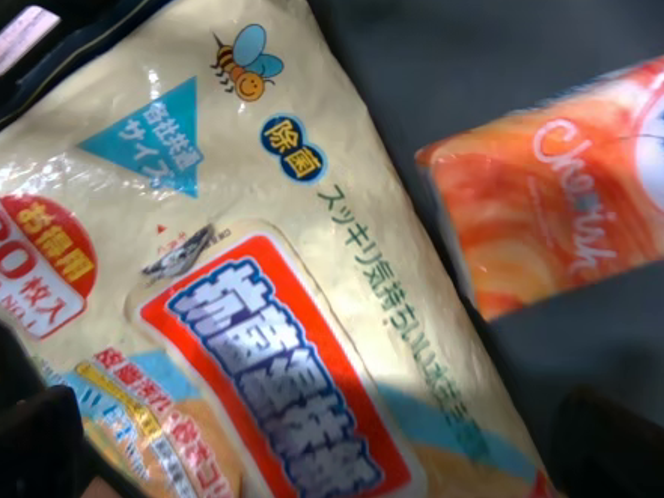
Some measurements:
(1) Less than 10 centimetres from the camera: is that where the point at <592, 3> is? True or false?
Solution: false
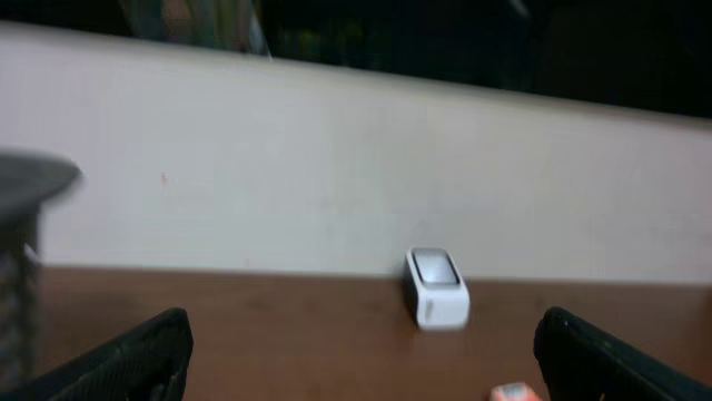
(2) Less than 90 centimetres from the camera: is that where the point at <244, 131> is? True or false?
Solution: true
